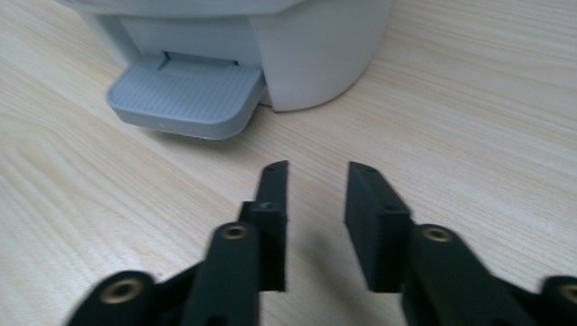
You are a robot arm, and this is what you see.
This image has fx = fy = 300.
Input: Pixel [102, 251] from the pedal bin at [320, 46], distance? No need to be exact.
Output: 126 millimetres.
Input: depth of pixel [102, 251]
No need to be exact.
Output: 125 millimetres.
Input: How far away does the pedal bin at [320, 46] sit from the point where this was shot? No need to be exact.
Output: 120 millimetres.
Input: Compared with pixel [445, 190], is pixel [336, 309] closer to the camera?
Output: Yes.
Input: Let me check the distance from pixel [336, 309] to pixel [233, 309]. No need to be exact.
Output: 70 millimetres.
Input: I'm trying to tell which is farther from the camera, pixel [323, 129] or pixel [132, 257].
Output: Pixel [323, 129].
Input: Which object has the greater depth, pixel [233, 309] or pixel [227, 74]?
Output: Pixel [227, 74].
